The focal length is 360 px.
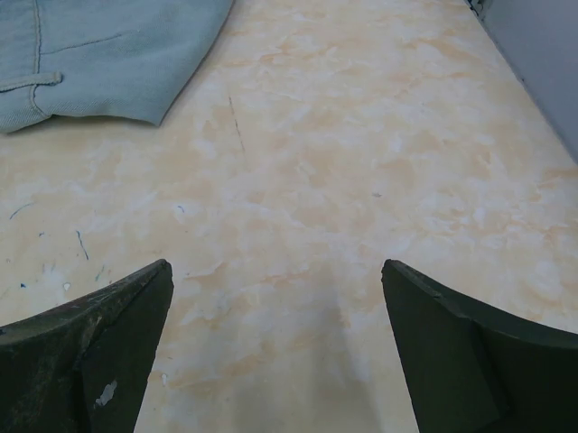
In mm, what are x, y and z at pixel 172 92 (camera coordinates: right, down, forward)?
(-94, -103, 286)

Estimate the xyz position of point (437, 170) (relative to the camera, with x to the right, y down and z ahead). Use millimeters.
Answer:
(115, -38, 272)

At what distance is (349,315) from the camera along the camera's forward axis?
0.685ft

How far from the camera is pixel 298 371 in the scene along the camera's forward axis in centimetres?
19.1

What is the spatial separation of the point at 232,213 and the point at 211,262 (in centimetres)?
3.8

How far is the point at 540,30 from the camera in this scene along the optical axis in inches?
15.42

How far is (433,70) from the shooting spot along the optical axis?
33.9 centimetres

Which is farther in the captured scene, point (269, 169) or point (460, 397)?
point (269, 169)

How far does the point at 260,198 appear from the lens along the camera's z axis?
0.251 meters

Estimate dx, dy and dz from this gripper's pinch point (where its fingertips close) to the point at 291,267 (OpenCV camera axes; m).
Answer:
(0.005, 0.010, 0.075)

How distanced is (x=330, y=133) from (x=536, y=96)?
284 millimetres

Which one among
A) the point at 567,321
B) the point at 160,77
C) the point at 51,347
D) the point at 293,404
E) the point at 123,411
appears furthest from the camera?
the point at 160,77

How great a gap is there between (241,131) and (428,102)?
0.168 m

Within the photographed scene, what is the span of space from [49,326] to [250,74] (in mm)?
291

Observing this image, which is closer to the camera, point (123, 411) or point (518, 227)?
point (123, 411)

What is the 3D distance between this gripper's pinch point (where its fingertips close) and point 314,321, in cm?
7.2

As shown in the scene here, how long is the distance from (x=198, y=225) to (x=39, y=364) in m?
0.172

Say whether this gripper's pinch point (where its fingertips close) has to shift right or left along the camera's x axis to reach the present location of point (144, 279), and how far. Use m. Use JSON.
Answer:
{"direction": "left", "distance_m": 0.045}

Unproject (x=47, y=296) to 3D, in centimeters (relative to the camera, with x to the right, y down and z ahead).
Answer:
(-14.3, 4.6, 20.7)

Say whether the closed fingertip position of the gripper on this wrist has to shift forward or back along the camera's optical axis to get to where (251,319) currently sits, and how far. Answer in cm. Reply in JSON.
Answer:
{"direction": "forward", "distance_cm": 5.6}

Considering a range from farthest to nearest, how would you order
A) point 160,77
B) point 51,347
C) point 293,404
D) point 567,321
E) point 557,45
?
1. point 557,45
2. point 160,77
3. point 567,321
4. point 293,404
5. point 51,347

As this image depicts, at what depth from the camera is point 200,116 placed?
0.956ft

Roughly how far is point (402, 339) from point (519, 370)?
0.064 m

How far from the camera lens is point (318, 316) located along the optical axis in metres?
0.208

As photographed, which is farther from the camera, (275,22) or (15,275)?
(275,22)

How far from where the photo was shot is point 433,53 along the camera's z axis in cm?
35.4

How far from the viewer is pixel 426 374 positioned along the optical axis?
0.107 meters
